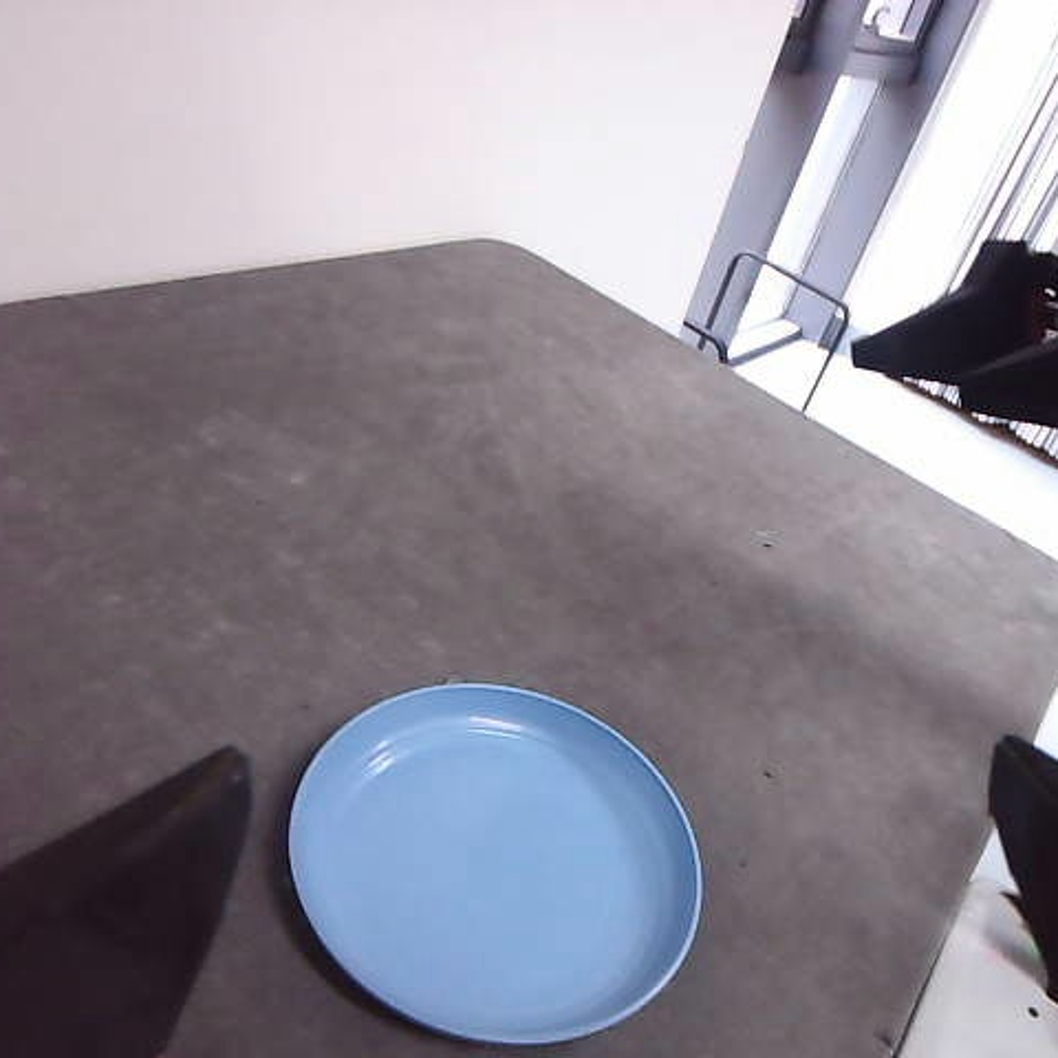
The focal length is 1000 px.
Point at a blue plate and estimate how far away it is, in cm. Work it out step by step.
Position in the image: (494, 856)
Edge pixels: (294, 804), (697, 925)
Size in pixels = √((697 - 294)² + (925 - 804)²) = 421 px
Physical size ≈ 19.7 cm
Distance from the camera = focal length · physical size / size in pixels = 1000 · 19.7 / 421 = 46.8 cm
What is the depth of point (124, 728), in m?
0.49
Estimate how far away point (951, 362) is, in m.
0.37
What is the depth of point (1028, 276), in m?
0.36
